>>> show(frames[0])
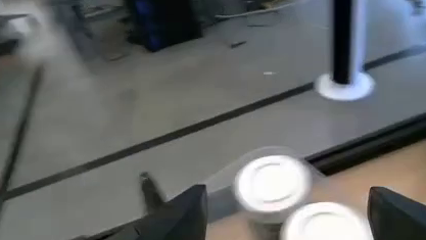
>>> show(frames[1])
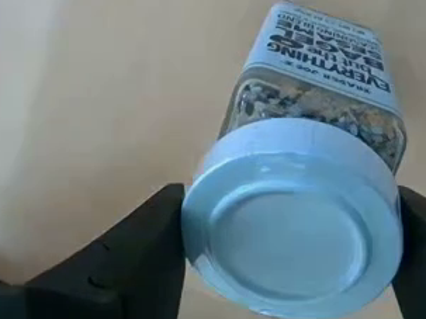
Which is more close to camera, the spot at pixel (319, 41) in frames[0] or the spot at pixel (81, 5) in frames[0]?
the spot at pixel (319, 41) in frames[0]

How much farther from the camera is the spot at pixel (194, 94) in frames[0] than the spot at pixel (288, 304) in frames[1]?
1.95 m

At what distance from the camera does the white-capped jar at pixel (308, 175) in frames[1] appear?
approximately 0.08 m

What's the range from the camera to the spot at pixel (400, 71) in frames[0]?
approximately 1.76 m

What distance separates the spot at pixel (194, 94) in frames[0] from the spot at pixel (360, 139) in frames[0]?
approximately 1.75 m

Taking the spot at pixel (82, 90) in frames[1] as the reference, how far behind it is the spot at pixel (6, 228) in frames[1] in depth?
approximately 0.05 m

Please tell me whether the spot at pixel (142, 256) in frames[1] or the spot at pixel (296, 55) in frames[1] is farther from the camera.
the spot at pixel (296, 55) in frames[1]

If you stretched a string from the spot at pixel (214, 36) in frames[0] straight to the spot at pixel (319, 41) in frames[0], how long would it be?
approximately 0.82 m

